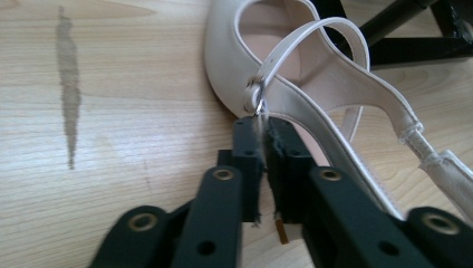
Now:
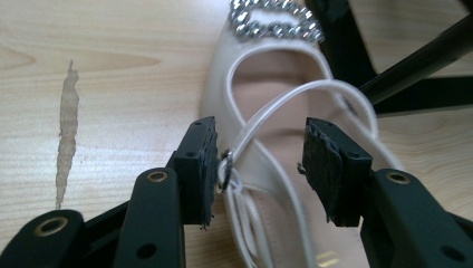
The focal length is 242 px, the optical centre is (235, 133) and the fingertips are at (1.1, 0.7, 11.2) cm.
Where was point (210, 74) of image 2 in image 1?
[211, 24]
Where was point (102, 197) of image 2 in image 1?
[114, 144]
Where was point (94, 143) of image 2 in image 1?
[99, 92]
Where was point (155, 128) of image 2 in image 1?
[159, 78]
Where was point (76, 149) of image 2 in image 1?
[81, 98]
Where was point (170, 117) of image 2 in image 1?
[172, 68]
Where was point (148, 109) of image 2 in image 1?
[150, 60]
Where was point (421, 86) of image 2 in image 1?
[382, 44]
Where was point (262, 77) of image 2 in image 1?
[259, 28]
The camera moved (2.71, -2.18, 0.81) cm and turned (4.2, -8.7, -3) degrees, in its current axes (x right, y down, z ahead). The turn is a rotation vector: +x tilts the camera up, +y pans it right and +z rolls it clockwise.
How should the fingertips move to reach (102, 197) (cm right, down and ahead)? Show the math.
Same point in image 1: (114, 144)
Lens distortion: small
Corrected for the turn = (114, 144) rotated by (-4.2, 8.7, 3) degrees = (156, 156)
Disparity in x = 156 - 102 = 54 px
Pixels from centre = 156 - 235 = -79 px
Depth = (focal length * move right - pixels from centre * move ahead) / disparity = (242 * 2.71 - (-79) * 0.81) / 54 = (655.82 - (-63.99)) / 54 = 719.81 / 54 = 13.3 cm
Right of the camera = (x - centre x) * depth / focal length = (102 - 235) * 13.3 / 242 = -7.3 cm
Down from the camera = (y - centre y) * depth / focal length = (197 - 133) * 13.3 / 242 = 3.5 cm
From the fingertips = (right, down, depth) - fingertips = (-7.3, 3.5, 13.3) - (1.1, 0.7, 11.2) = (-8.4, 2.8, 2.1) cm
Is that point where the fingertips would close? no
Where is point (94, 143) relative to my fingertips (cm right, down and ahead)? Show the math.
Same point in image 1: (99, 92)
Lens distortion: small
Corrected for the turn = (99, 92) rotated by (-4.2, 8.7, 3) degrees = (147, 107)
Disparity in x = 147 - 94 = 53 px
Pixels from centre = 147 - 235 = -88 px
Depth = (focal length * move right - pixels from centre * move ahead) / disparity = (242 * 2.71 - (-88) * 0.81) / 53 = (655.82 - (-71.28)) / 53 = 727.1 / 53 = 13.7 cm
Right of the camera = (x - centre x) * depth / focal length = (94 - 235) * 13.7 / 242 = -8.0 cm
Down from the camera = (y - centre y) * depth / focal length = (143 - 133) * 13.7 / 242 = 0.6 cm
From the fingertips = (right, down, depth) - fingertips = (-8.0, 0.6, 13.7) - (1.1, 0.7, 11.2) = (-9.1, -0.1, 2.5) cm
Is that point where the fingertips would close? no
